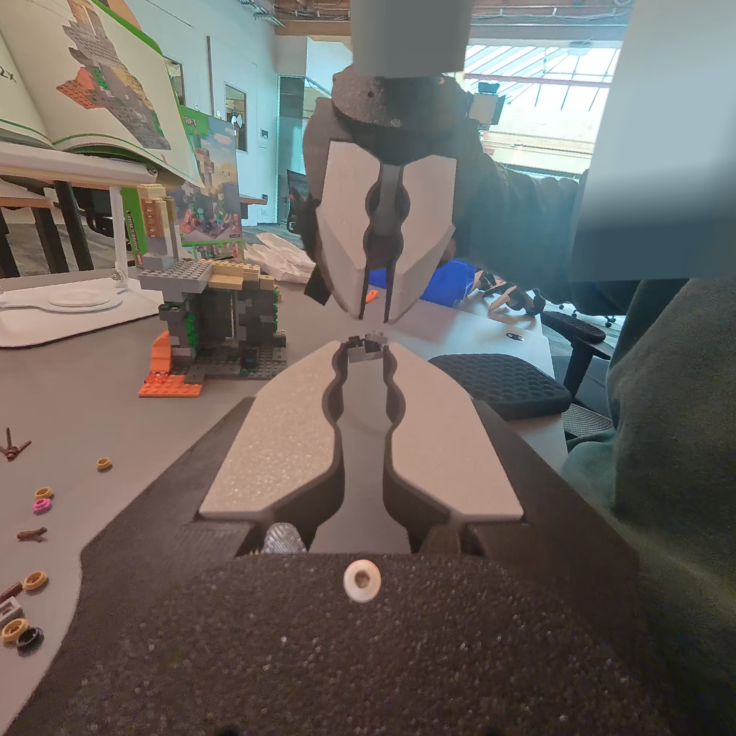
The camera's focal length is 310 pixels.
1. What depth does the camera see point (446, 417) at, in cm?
The camera is 8.7 cm from point (446, 417).
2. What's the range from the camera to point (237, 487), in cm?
Depth: 6.7 cm.
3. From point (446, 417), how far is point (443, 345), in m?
About 0.435 m, straight-line.
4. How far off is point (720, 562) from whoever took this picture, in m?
Approximately 0.137 m.
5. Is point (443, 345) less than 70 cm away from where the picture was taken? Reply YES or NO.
YES
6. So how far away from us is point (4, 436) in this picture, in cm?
The camera is 21.8 cm from point (4, 436).
